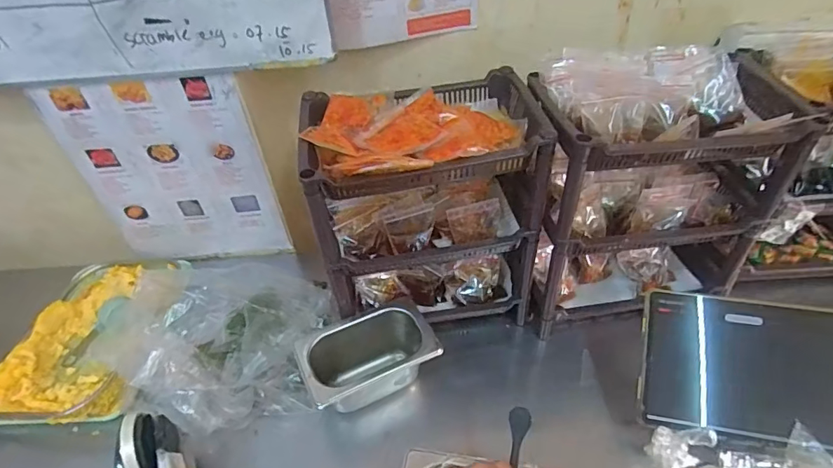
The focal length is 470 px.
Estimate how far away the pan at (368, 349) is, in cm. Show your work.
Edge pixels: (305, 386), (431, 327)
Actual span ≈ 19.6 cm
Apparent span = √((431 - 305)² + (386 - 327)²) = 139 px
Depth = focal length · actual span / apparent span = 470 · 19.6 / 139 = 66.3 cm
